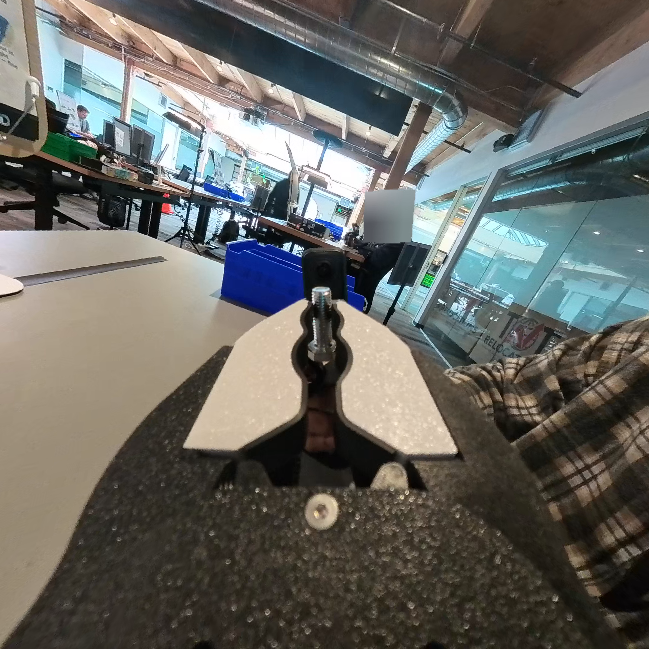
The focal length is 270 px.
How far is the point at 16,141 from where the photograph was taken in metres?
0.298

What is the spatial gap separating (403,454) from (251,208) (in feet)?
13.970

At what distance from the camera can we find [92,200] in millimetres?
3979

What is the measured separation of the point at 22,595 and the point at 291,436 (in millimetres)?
167

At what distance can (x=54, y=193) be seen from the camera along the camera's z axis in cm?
214.2

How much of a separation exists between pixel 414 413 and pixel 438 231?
18.035 feet

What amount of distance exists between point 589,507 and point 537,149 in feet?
13.038

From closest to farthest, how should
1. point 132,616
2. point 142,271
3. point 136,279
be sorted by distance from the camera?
point 132,616 → point 136,279 → point 142,271

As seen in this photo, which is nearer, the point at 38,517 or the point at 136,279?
the point at 38,517

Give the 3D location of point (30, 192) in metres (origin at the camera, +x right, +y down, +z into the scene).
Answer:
(-2.300, -1.029, 2.128)

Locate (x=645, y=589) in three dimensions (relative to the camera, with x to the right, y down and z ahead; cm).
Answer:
(24.1, 19.9, 20.4)

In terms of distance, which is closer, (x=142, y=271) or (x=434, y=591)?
(x=434, y=591)

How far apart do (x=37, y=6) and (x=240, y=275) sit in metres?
8.784

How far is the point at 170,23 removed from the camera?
11.504ft

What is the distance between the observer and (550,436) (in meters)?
0.315

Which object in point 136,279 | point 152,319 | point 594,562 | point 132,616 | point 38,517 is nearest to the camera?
point 132,616

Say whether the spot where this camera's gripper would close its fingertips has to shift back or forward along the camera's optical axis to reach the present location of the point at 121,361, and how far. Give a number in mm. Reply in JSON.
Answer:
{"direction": "forward", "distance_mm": 132}

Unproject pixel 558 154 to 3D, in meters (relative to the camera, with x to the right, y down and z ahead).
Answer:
(2.398, -1.739, 2.793)

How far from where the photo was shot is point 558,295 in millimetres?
2737

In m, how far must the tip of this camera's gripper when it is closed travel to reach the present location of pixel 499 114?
4.602

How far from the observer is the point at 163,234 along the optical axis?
12.461 ft

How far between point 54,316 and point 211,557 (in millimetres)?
384

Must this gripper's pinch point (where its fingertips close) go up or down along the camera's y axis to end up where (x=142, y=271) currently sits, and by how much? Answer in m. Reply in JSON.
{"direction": "up", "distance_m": 0.089}

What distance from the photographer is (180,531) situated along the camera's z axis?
0.152 ft

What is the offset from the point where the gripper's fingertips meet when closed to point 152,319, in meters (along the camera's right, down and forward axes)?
(-0.234, 0.003, 0.227)

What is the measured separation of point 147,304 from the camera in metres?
0.404

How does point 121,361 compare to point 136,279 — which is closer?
point 121,361
